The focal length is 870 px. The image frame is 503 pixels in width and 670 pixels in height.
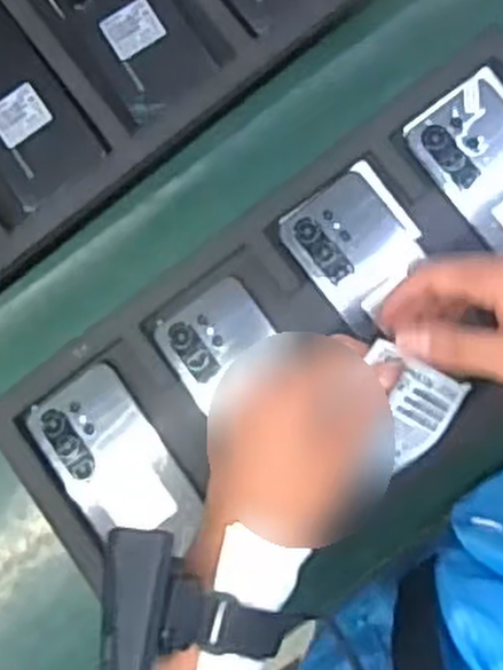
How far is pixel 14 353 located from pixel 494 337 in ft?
1.41

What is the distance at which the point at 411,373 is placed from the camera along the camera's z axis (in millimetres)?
531

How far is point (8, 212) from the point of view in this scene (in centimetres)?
65.0

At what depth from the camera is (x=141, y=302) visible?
2.160ft

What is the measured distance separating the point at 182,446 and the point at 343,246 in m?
0.19

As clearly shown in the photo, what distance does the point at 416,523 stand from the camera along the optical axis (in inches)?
29.92

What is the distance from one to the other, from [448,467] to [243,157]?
31.0 centimetres

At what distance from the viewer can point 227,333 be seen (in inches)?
25.91

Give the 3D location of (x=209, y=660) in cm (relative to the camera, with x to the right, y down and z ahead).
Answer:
(-2.1, 15.7, 46.2)

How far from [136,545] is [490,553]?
0.22 metres

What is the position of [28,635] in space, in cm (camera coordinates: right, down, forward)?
(-18.1, 23.8, 75.3)

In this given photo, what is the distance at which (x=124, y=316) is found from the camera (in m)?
0.66

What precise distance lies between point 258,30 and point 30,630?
51.3 cm

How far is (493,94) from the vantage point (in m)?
0.64

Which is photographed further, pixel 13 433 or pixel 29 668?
pixel 29 668

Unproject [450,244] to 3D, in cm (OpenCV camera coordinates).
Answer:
(14.8, -6.8, 64.6)

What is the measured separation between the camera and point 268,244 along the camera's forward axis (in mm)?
651

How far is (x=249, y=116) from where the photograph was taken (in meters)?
0.73

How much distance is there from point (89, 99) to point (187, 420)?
0.25 m
